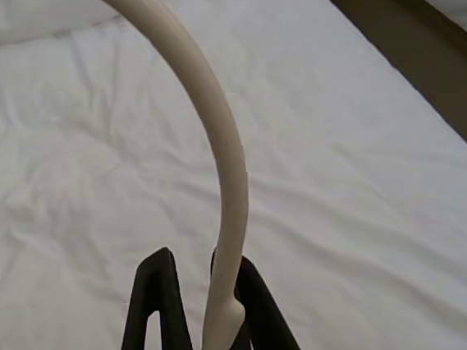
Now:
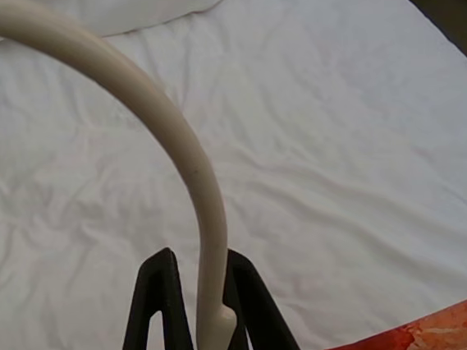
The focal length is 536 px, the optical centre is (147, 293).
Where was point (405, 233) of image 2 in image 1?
[326, 228]
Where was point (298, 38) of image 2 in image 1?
[225, 39]
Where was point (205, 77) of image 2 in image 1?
[134, 79]
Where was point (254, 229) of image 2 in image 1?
[181, 227]
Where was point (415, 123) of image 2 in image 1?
[336, 122]
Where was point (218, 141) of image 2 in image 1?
[147, 142]
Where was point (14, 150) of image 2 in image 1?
out of view
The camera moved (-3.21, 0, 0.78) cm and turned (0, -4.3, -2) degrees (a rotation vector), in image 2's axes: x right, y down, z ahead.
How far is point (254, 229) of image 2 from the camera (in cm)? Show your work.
Match in image 1: (181, 227)
Lens distortion: small
With the camera's turn undone = (181, 227) rotated by (0, 4.3, 2) degrees = (224, 228)
Disparity in x = 224 − 254 = -30 px
Pixels from centre = 224 − 147 = 77 px
Depth = (focal length × move right − pixels from centre × move ahead) ÷ disparity = (536 × (-3.21) − 77 × 0.78) ÷ (-30) = (-1720.56 − 60.06) ÷ (-30) = -1780.62 ÷ (-30) = 59.4 cm
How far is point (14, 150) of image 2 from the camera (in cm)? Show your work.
Match in image 1: out of view, so can't triangulate
Estimated depth ≈ 66.8 cm
